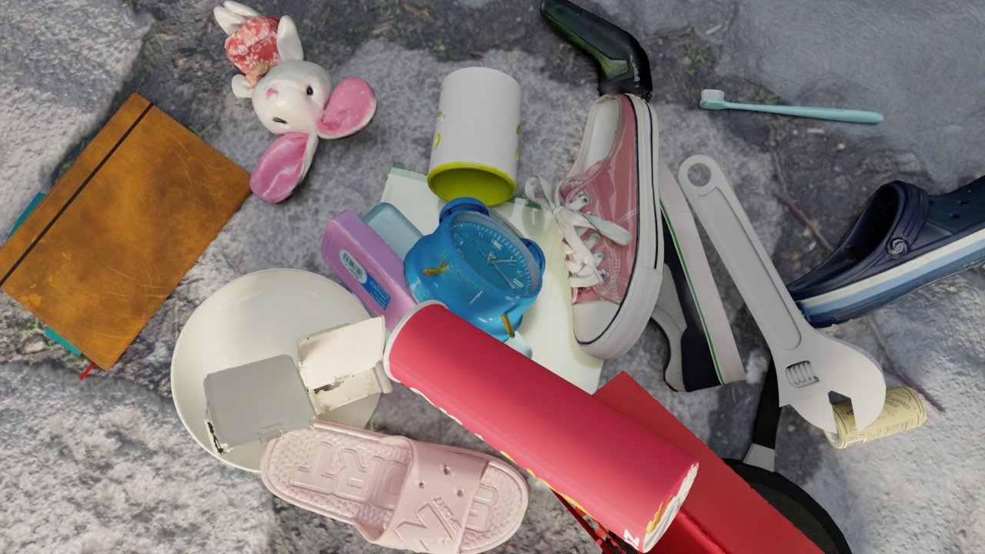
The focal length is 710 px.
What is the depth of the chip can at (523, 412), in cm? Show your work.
Edges: (396, 325), (678, 511)
True span parallel to the image plane ≈ 23.3 cm
Span in pixels = √((678 − 396)² + (511 − 325)²) = 338 px
Distance from the camera = focal length × true span ÷ span in pixels = 710 × 23.3 ÷ 338 = 48.9 cm
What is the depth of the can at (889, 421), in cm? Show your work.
Edges: (824, 432), (923, 404)
True span parallel to the image plane ≈ 9.3 cm
Span in pixels = √((923 − 824)² + (432 − 404)²) = 103 px
Distance from the camera = focal length × true span ÷ span in pixels = 710 × 9.3 ÷ 103 = 64.1 cm
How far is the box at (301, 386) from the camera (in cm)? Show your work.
Edges: (205, 420), (382, 354)
True span parallel to the image plane ≈ 14.4 cm
Span in pixels = √((382 − 205)² + (420 − 354)²) = 189 px
Distance from the camera = focal length × true span ÷ span in pixels = 710 × 14.4 ÷ 189 = 54.1 cm
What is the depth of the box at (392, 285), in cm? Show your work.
Edges: (322, 242), (541, 287)
True span parallel to the image plane ≈ 20.4 cm
Span in pixels = √((541 − 322)² + (287 − 242)²) = 224 px
Distance from the camera = focal length × true span ÷ span in pixels = 710 × 20.4 ÷ 224 = 64.7 cm
